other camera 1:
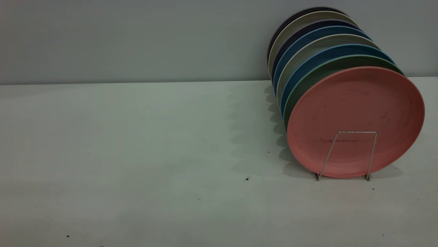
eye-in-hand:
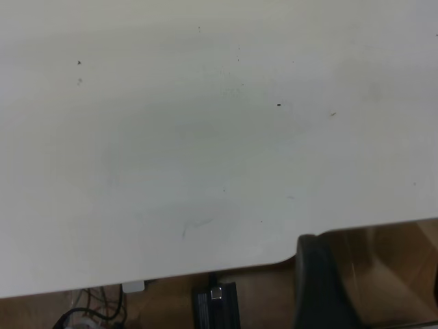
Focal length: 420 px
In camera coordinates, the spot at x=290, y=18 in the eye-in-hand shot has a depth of forty-seven centimetres.
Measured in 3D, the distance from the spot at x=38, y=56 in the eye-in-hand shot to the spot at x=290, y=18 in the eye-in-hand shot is twenty-seven centimetres.
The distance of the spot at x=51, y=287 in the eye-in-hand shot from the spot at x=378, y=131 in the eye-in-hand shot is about thirty-five centimetres.
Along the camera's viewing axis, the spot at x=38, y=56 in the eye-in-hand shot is forty-four centimetres out.
